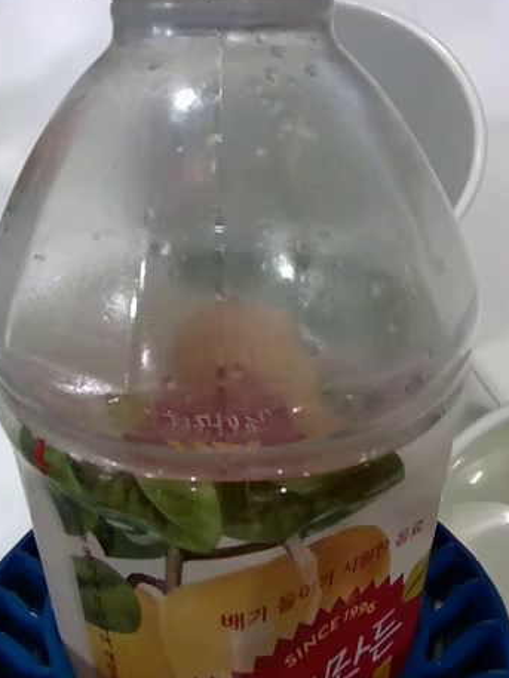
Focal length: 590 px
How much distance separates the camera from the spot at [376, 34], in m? 0.34
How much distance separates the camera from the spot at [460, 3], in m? 0.64
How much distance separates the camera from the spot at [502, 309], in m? 0.51
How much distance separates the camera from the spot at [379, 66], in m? 0.36
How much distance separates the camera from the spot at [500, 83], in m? 0.60
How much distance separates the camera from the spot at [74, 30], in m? 0.68
